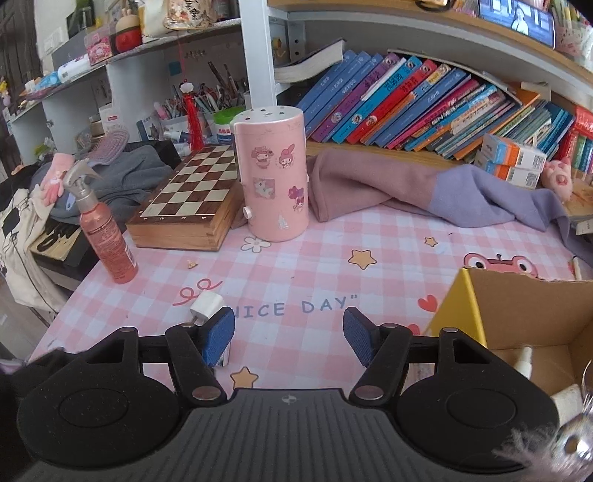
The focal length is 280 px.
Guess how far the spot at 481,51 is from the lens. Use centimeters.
38.2 cm
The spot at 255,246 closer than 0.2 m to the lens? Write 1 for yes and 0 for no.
0
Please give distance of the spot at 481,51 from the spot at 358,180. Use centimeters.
46.7 cm
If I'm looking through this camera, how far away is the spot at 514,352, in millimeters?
210 mm
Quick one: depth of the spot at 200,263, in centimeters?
35.0 cm
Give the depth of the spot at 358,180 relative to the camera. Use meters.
0.405 m
